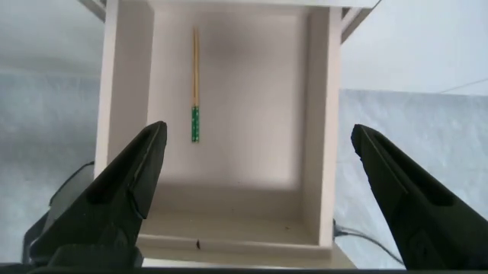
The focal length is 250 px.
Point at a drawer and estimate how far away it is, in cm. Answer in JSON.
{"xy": [242, 205], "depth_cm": 49.7}
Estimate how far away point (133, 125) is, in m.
0.433
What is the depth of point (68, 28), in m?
0.417
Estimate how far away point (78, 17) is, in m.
0.378
